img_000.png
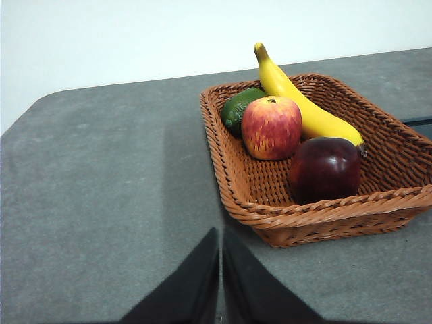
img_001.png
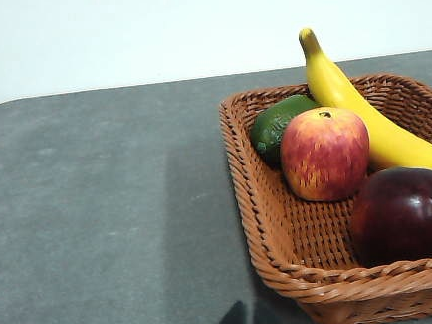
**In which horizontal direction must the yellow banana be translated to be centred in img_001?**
left

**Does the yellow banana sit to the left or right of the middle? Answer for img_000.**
right

